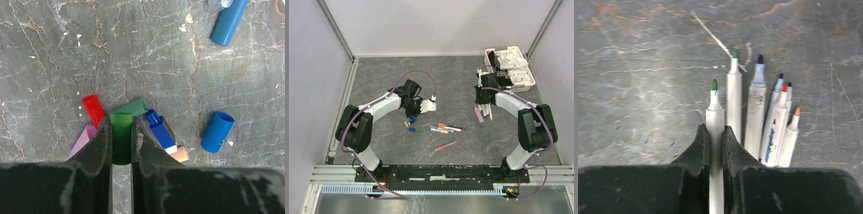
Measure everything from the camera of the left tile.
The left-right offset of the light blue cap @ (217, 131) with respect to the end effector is 3in to the right.
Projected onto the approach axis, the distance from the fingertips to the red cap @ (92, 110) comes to 1in.
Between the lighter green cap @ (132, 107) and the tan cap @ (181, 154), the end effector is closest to the lighter green cap.
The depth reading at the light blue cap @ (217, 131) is 7in.
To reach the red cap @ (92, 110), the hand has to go left.
